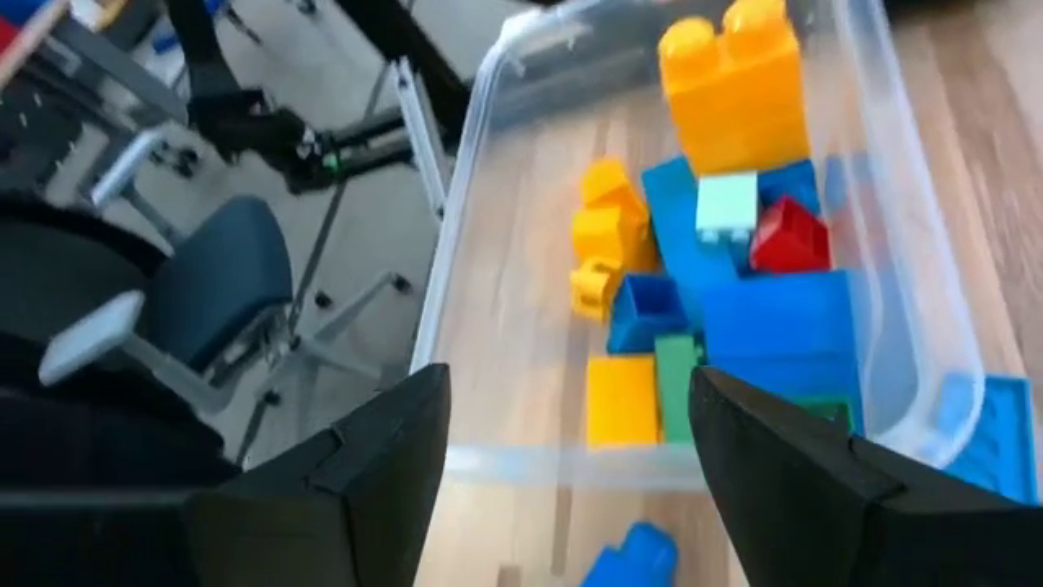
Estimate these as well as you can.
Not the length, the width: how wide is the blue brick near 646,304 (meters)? 0.041 m.
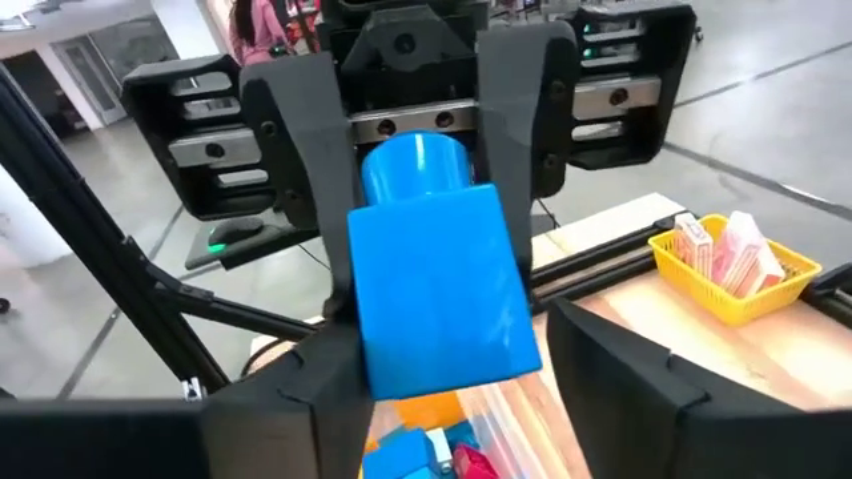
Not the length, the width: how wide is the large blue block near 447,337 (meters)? 0.032 m.
